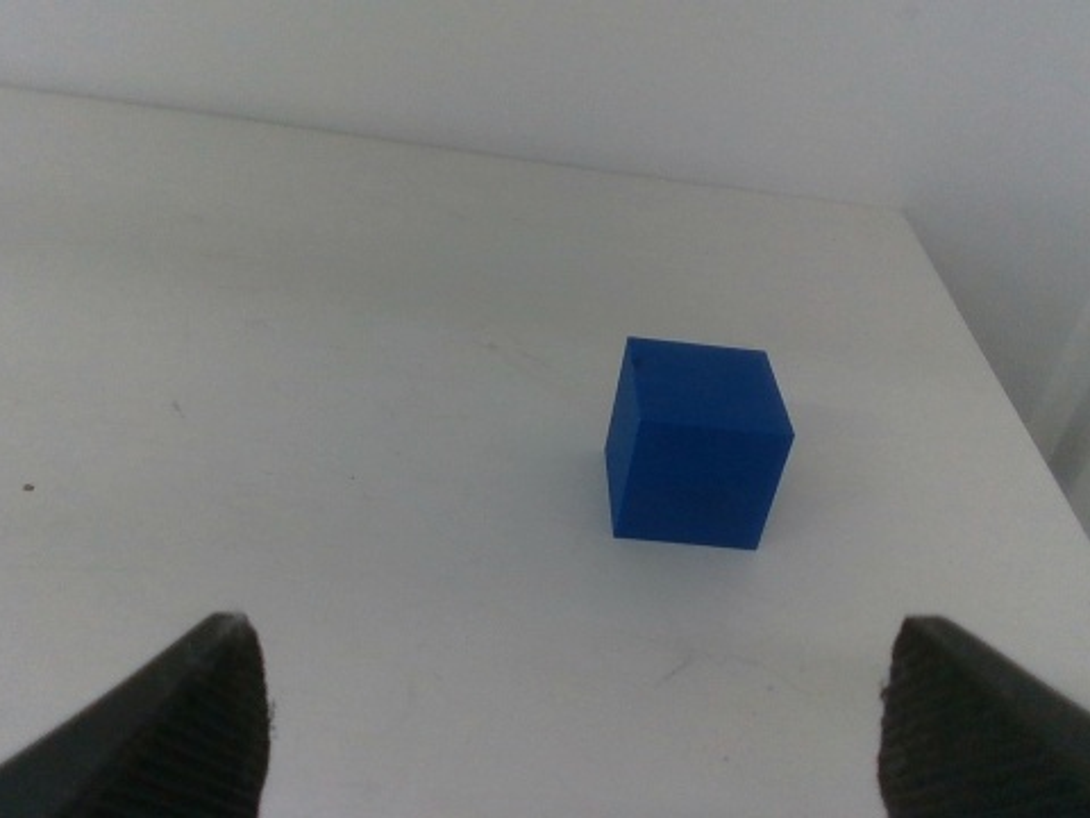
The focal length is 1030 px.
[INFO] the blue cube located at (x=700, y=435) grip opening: 6.1 cm.
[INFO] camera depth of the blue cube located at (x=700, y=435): 32.9 cm.
